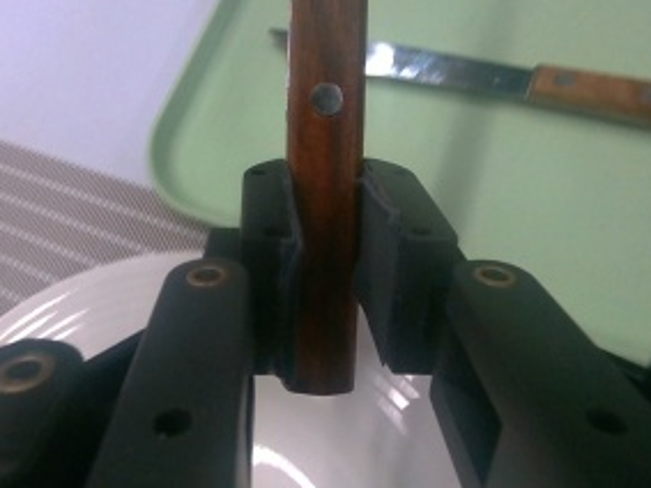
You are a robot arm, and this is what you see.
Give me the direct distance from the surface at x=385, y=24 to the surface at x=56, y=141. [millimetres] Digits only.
157
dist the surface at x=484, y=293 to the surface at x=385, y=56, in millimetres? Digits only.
151
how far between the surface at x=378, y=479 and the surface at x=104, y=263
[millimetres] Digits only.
134
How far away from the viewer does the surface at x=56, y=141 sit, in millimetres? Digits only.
224
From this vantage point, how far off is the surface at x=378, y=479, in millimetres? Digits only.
136
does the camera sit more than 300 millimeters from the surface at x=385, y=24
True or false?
False.
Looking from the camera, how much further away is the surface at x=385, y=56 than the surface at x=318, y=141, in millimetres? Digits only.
108
